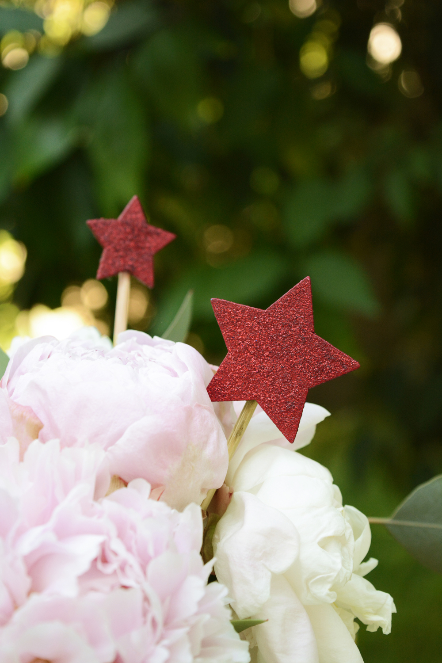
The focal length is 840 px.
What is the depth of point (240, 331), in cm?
42.4
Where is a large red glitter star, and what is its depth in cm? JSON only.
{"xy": [275, 356], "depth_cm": 42.1}
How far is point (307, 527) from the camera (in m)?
0.400
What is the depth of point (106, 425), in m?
0.388
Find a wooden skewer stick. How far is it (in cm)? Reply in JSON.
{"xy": [234, 440], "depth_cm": 42.4}
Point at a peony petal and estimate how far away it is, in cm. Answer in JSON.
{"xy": [252, 551], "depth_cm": 39.0}
